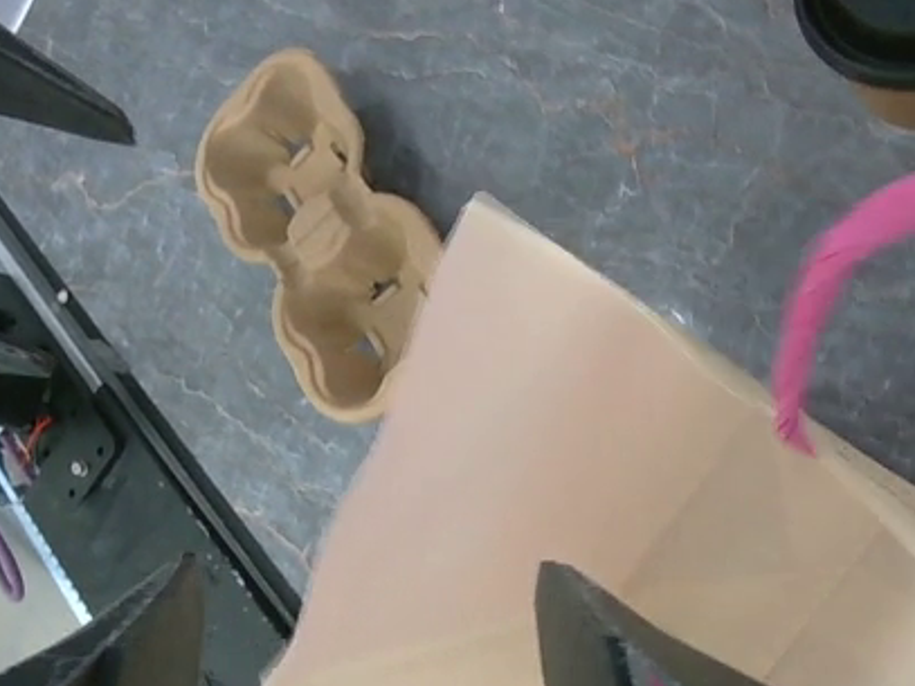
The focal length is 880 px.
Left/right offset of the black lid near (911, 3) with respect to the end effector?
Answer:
16.8cm to the right
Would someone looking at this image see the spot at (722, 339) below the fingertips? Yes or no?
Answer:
no
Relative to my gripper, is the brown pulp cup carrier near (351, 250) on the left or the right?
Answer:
left
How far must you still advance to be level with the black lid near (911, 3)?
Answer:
20.1cm
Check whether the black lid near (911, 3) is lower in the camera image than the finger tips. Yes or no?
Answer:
no
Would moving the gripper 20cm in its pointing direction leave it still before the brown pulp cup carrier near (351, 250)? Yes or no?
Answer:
yes
